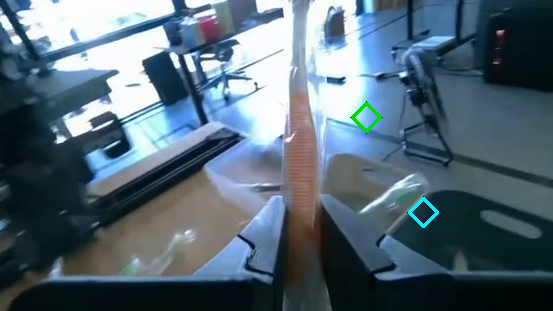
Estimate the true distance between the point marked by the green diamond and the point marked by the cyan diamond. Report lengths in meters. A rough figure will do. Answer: Approximately 2.1 m.
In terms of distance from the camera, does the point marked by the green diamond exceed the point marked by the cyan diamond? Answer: Yes.
